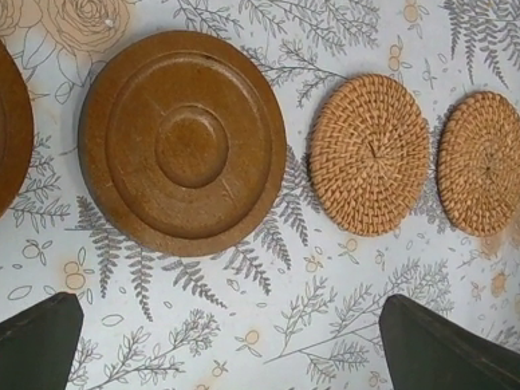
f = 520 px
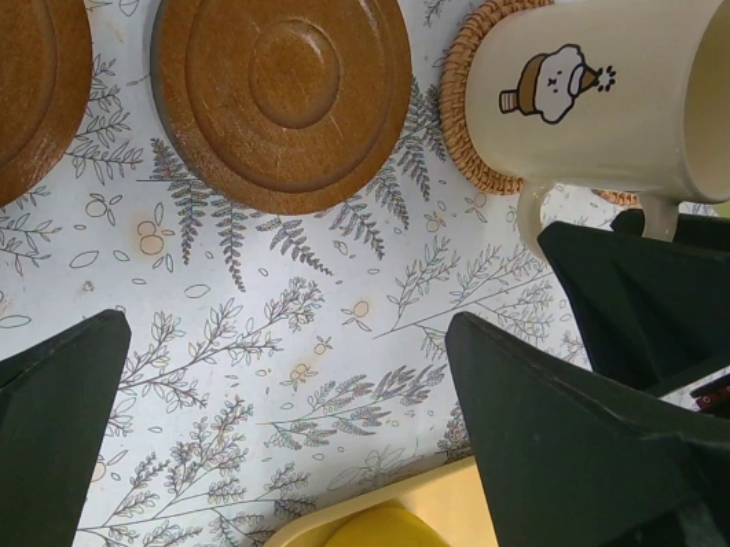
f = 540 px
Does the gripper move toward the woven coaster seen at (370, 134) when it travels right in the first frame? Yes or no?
yes
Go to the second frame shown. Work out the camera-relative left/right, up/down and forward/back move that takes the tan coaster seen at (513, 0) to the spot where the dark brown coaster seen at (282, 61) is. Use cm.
10.9cm left / 4.7cm down / 4.9cm back
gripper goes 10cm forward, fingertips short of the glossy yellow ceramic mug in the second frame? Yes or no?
no
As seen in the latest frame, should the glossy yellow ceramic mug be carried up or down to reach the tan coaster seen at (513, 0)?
up
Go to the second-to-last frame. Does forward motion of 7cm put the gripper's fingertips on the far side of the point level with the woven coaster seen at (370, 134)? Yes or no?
no
